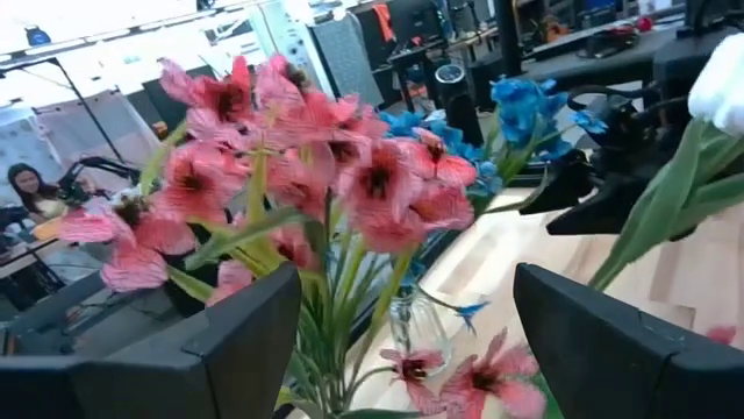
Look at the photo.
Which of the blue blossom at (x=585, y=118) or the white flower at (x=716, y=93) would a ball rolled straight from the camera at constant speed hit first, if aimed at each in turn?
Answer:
the white flower
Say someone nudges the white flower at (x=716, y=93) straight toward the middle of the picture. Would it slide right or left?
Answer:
left
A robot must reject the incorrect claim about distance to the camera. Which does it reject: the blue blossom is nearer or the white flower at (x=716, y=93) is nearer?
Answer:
the blue blossom is nearer
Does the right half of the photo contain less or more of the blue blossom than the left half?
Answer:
more
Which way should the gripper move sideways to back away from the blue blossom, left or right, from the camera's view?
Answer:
left
